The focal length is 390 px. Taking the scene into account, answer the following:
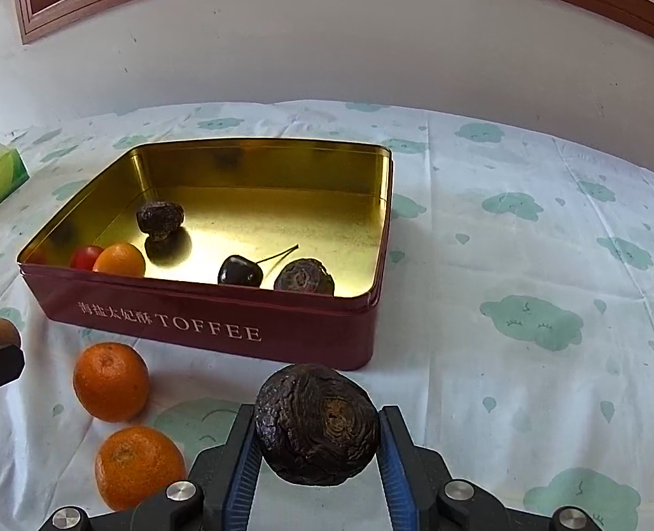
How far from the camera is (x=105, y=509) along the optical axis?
134mm

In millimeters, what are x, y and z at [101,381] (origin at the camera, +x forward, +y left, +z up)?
(156, 106, -52)

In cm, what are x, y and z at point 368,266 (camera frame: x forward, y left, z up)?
(26.2, -2.8, 0.0)

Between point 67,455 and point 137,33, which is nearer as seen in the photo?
point 67,455

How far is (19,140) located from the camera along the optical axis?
61.6 cm

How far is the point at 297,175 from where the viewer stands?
330 millimetres

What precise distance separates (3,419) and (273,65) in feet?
2.150

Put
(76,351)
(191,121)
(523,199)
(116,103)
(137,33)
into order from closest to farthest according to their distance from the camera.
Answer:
(76,351) → (523,199) → (191,121) → (137,33) → (116,103)

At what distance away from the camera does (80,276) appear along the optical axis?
190mm

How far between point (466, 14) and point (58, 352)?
67.1cm

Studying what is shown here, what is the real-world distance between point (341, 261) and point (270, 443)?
0.179 meters

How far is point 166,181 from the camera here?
0.350 m

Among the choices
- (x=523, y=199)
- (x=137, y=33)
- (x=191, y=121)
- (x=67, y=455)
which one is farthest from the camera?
(x=137, y=33)

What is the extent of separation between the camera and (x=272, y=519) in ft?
0.453

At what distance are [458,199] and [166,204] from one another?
0.799 feet

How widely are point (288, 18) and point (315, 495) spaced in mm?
678

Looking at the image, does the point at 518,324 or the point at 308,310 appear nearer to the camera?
the point at 308,310

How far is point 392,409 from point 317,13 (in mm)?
650

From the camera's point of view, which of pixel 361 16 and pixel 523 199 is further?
pixel 361 16

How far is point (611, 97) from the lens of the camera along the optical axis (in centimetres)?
49.7

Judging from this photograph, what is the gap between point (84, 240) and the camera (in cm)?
27.8

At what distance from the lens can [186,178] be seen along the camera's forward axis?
347mm

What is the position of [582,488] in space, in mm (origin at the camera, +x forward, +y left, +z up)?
(138, -127, -103)
